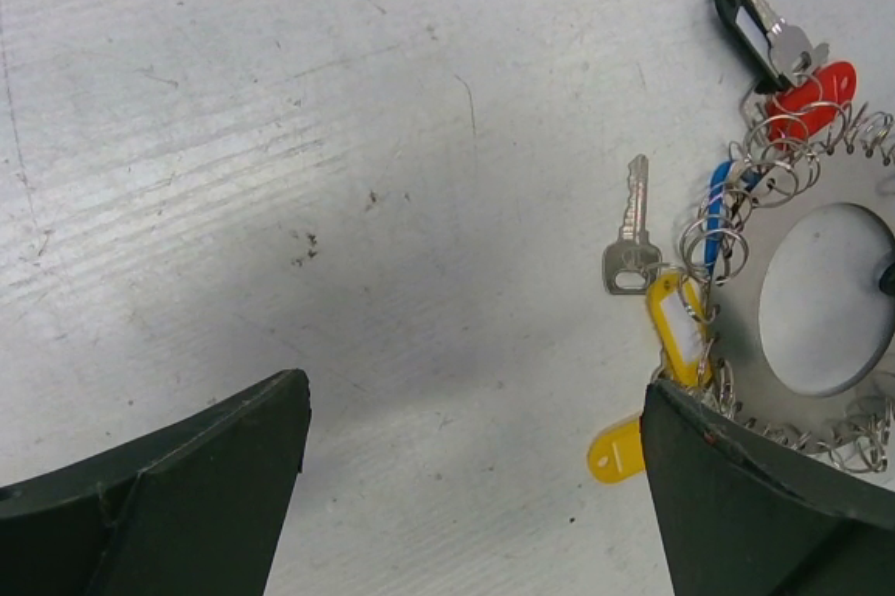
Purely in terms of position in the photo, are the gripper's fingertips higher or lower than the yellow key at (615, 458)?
higher
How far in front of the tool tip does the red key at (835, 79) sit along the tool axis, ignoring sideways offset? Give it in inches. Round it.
approximately 6 inches
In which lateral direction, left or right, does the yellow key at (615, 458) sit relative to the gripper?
right
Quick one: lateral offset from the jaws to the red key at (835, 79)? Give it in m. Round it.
right by 0.14 meters
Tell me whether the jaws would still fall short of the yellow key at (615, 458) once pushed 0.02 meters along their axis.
yes
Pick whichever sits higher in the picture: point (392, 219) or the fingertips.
point (392, 219)
